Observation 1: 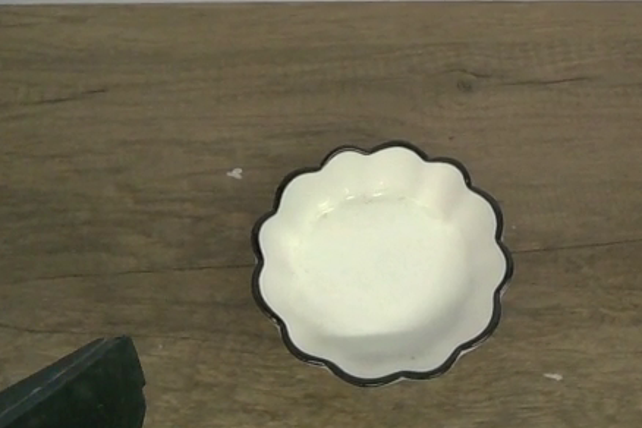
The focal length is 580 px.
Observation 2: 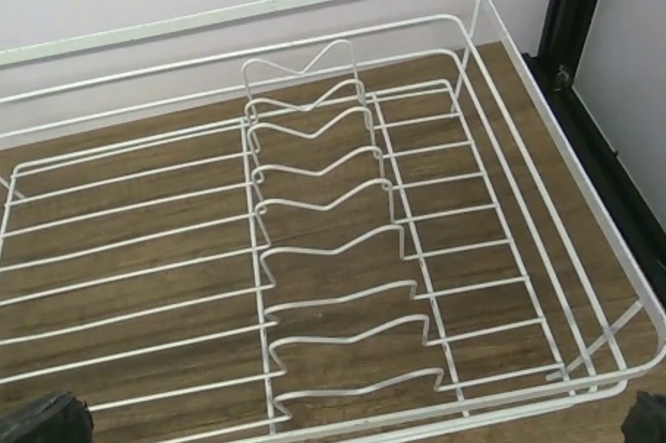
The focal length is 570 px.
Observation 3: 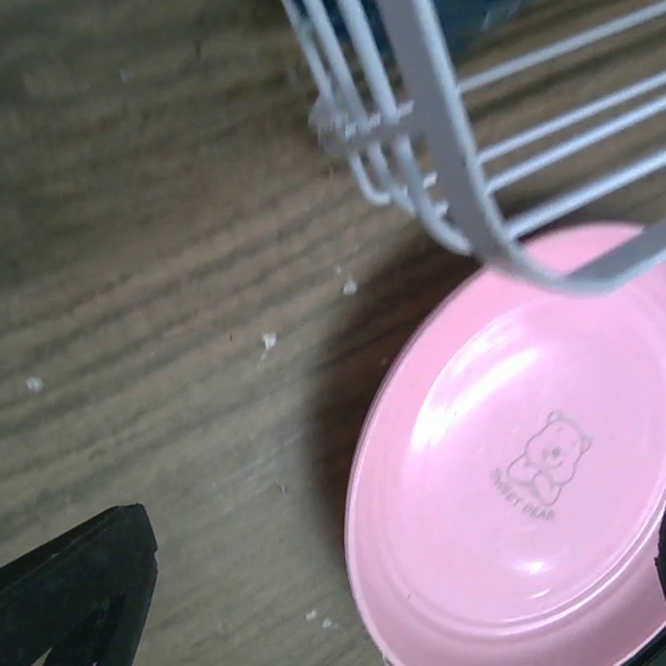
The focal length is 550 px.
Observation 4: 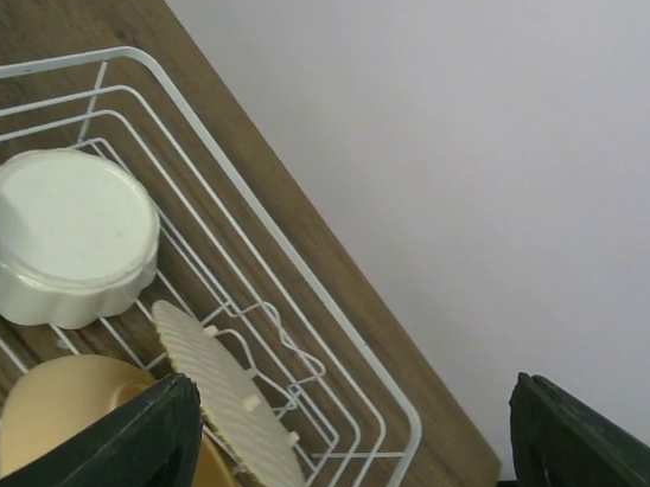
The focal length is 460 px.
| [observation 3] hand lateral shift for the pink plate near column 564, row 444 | right: 2.7 inches |
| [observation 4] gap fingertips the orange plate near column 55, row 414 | 7.6 inches |
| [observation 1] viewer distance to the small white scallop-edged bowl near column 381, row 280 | 13.4 inches |
